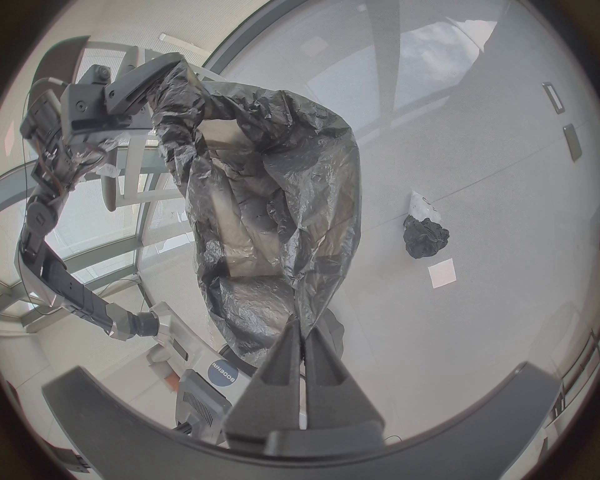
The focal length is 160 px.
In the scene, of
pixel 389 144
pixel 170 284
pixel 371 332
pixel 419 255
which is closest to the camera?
pixel 419 255

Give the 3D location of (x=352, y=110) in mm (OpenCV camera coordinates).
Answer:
(144, -357, 360)

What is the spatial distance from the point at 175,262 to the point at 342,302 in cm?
122.3

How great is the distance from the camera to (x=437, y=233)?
23.4 centimetres

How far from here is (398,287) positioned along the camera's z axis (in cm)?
44.1

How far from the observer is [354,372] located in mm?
608

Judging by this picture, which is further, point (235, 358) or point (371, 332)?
point (371, 332)

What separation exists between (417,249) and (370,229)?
0.183 metres

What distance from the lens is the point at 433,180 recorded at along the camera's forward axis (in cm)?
32.7

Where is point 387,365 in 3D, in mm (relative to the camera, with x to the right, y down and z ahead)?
(367, 525, 525)

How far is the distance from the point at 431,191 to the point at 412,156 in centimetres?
10.2

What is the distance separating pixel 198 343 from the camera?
0.370 metres

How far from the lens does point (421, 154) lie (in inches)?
12.66

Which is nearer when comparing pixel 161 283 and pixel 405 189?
pixel 405 189

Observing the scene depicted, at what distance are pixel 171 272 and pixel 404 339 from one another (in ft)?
5.326

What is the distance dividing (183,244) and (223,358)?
0.844m

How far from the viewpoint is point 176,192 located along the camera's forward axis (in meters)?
0.455

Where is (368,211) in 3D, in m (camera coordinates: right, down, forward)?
(0.191, -0.080, 0.428)

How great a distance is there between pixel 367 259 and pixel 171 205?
47.10 inches

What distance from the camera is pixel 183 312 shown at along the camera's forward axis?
1281 millimetres

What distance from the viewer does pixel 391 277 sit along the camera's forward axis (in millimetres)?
444

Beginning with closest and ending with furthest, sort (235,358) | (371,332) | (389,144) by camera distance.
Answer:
(389,144) → (235,358) → (371,332)

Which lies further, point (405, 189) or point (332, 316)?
point (332, 316)
